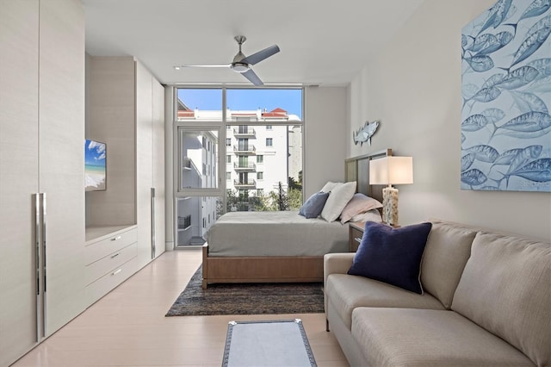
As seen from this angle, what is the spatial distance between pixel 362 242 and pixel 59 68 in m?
2.68

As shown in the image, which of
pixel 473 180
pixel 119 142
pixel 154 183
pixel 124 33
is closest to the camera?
pixel 473 180

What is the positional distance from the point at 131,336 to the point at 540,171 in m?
2.75

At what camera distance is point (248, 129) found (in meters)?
5.62

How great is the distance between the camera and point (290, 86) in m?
5.49

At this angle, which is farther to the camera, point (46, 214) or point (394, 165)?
point (394, 165)

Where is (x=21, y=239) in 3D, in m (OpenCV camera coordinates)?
(-1.65, 0.36, 2.08)

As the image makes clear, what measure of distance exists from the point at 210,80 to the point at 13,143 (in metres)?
3.42

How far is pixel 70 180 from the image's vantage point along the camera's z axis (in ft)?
8.63

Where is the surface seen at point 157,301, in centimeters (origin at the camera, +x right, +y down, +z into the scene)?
(-113, 113, 306)

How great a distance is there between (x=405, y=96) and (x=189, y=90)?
12.2 ft

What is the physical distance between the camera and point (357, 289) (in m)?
1.92

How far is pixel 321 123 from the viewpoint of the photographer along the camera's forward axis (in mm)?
5555

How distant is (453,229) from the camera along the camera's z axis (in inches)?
74.5

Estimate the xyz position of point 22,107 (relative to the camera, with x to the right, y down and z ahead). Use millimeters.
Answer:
(-1671, -504, 2107)

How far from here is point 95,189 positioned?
3613 mm

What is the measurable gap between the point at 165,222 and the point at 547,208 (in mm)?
4997

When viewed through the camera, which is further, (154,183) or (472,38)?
(154,183)

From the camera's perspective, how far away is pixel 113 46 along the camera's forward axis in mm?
3793

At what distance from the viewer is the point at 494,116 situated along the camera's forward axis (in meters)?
1.88

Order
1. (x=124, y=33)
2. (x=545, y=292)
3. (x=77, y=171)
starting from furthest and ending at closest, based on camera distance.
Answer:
(x=124, y=33) → (x=77, y=171) → (x=545, y=292)

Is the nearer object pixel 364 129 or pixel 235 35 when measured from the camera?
pixel 235 35

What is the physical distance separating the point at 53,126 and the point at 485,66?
3028 millimetres
